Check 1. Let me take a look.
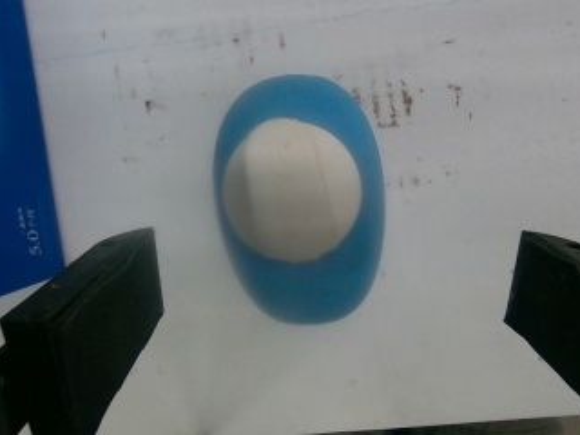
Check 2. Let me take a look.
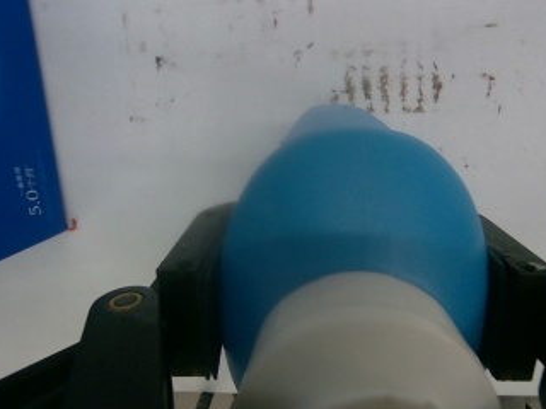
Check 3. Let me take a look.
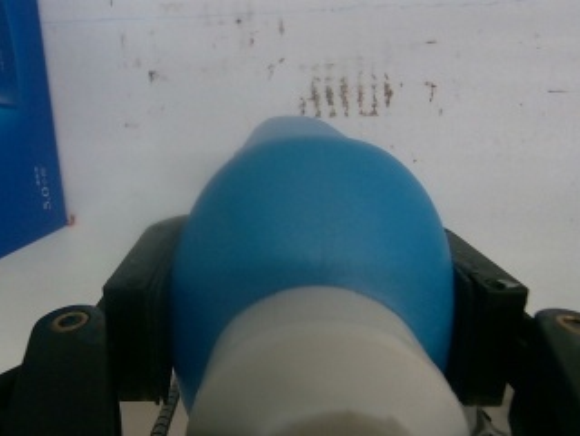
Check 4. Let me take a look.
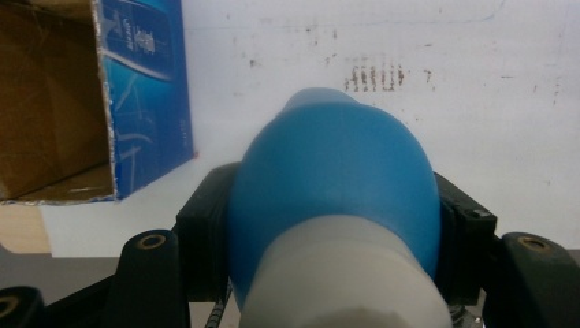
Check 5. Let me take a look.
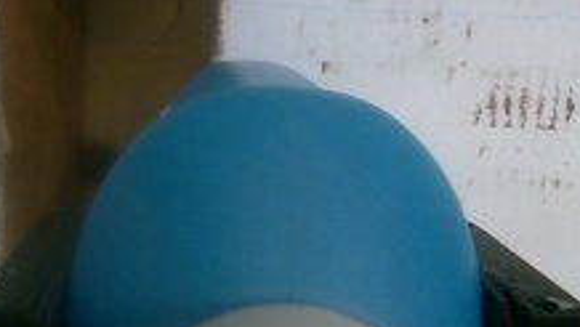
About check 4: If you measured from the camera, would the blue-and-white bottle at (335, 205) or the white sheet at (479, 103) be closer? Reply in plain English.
The blue-and-white bottle is closer.
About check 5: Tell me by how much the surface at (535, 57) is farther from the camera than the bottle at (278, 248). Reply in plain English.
by 38.0 cm
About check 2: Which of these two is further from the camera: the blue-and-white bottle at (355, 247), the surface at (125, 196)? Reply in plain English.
The surface at (125, 196), it's more distant.
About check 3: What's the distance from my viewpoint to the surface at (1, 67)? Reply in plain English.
It's about 22.6 cm away.
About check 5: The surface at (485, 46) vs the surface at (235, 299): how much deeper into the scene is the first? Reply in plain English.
Looks like 37.7 cm.
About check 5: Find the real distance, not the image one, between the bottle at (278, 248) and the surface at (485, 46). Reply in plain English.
Close to 40.8 cm.
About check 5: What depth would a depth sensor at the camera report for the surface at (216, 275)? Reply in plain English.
Maybe 6.9 cm.
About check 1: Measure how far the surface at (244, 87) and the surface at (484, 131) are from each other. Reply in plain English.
About 16.9 cm.
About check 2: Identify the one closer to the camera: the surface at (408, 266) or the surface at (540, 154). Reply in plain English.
The surface at (408, 266) is closer to the camera.
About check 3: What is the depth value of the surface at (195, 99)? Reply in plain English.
That's 29.8 cm.
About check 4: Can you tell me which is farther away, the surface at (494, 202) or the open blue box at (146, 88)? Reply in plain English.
That's the surface at (494, 202).
